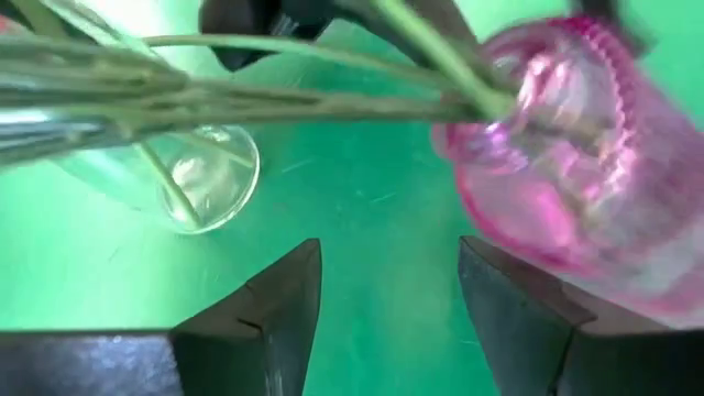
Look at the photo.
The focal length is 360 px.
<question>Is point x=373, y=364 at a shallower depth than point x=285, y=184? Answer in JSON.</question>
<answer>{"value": true}</answer>
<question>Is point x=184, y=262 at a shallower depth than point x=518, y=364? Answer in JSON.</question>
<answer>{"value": false}</answer>
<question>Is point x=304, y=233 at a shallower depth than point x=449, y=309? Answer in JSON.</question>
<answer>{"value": false}</answer>
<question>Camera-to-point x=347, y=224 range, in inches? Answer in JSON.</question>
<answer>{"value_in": 6.1}</answer>
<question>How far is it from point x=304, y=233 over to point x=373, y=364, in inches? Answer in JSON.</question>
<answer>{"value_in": 2.4}</answer>
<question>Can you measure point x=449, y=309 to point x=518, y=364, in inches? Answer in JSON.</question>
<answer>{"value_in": 2.4}</answer>
